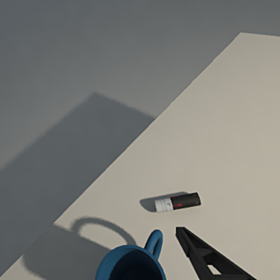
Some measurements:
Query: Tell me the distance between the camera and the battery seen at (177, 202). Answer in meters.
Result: 0.35 metres from the camera.
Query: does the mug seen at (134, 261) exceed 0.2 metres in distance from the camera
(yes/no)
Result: yes
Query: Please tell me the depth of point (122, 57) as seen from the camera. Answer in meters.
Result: 2.51 metres.
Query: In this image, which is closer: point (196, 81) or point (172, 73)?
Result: That's point (196, 81).
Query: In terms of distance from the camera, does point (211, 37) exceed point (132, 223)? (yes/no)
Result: yes
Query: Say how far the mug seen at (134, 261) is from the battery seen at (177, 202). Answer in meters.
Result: Roughly 0.11 metres.
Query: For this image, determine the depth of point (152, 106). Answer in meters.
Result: Maybe 1.89 metres.
